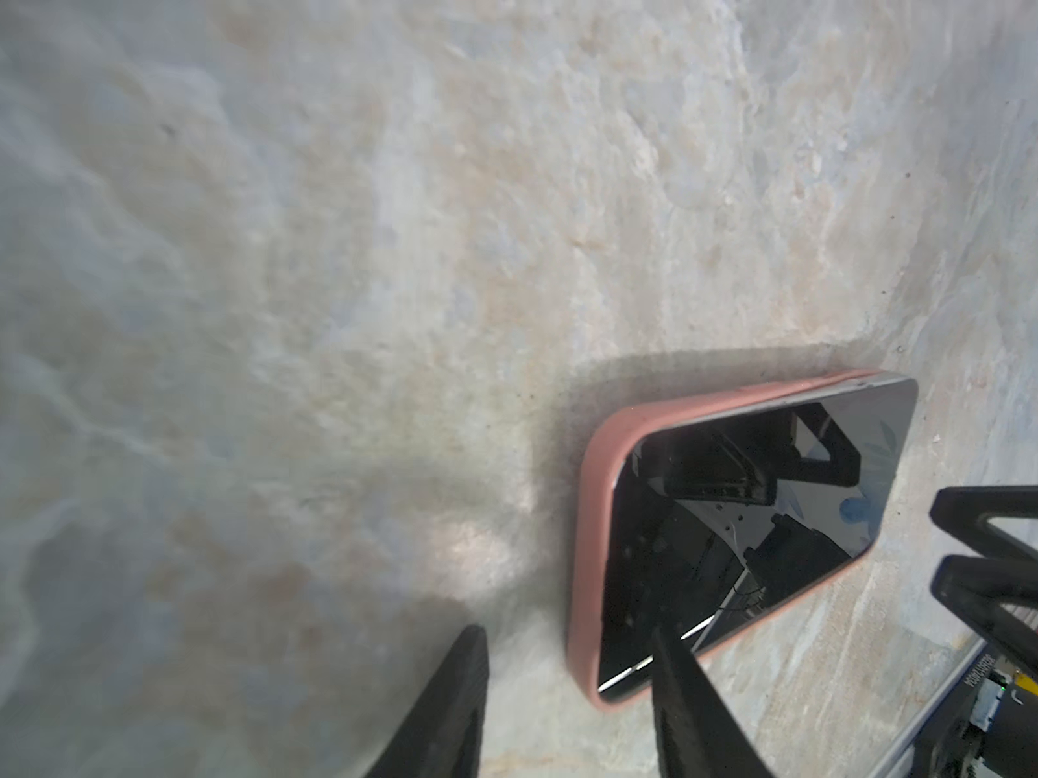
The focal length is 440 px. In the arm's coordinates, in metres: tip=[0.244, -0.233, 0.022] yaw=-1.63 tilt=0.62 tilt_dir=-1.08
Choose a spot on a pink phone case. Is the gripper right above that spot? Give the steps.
Pink phone case: pixel (638, 419)
Going straight down, the gripper lands at: (536, 617)
Offset right in the image ≈ 0.019 m
Offset up in the image ≈ 0.045 m
Image right, in the arm's axes = (cos(yaw), sin(yaw)) = (cos(-1.63), sin(-1.63)) = (-0.059, -0.998)
Image up, in the arm's axes = (-sin(yaw), cos(yaw)) = (0.998, -0.059)
Move = offset right * image right + offset up * image up = 0.019 * (-0.059, -0.998) + 0.045 * (0.998, -0.059) = (0.044, -0.022) m
Goal = tip + move = (0.244, -0.233) + (0.044, -0.022) = (0.288, -0.255) m
Distance to move = sqrt(0.044^2 + (-0.022)^2) = 0.049 m
Lined up (within 0.02 m)? 0.049 >= 0.02, so no
